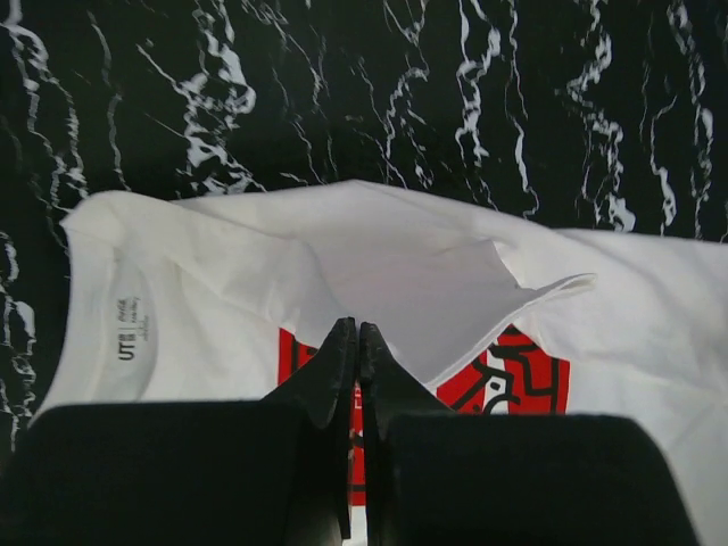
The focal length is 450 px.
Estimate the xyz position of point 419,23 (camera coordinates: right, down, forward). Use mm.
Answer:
(44, -211, 365)

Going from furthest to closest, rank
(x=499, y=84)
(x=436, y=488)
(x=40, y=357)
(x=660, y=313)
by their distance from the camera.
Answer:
(x=660, y=313), (x=499, y=84), (x=40, y=357), (x=436, y=488)

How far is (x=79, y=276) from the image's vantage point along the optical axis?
324mm

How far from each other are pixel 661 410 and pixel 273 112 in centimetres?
44.0

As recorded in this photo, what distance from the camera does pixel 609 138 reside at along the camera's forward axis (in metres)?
0.399

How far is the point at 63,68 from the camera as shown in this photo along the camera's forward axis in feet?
1.046

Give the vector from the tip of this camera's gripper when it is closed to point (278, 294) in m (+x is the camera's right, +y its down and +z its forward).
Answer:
(-0.065, -0.006, 0.189)

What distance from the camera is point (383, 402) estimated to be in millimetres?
82

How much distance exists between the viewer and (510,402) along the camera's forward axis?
386mm

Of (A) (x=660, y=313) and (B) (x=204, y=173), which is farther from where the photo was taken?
(A) (x=660, y=313)

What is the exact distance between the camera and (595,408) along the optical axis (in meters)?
0.402

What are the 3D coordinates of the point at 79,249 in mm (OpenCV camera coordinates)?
(-211, -20, 323)

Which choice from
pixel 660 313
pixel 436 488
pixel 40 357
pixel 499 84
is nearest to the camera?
pixel 436 488

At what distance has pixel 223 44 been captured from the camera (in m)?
0.339

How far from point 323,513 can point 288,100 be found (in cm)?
33.9

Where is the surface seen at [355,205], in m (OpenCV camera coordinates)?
(-0.008, -0.057, 0.352)

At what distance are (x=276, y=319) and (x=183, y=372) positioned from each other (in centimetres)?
8.2

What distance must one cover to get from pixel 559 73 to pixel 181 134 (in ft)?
1.063

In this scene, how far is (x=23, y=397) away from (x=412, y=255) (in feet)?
1.014

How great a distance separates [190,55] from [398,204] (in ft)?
0.641

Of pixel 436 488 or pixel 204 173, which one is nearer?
pixel 436 488

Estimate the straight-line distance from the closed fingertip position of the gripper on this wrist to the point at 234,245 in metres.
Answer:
0.222

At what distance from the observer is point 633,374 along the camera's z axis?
0.407 meters

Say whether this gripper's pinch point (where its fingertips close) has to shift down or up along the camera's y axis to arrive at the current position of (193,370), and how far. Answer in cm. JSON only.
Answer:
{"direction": "down", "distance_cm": 5.2}

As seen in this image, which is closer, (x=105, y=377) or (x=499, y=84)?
(x=105, y=377)

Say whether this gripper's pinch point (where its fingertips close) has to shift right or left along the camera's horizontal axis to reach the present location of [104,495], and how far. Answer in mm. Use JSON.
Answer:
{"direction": "left", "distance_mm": 16}

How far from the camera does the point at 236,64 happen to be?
34.0cm
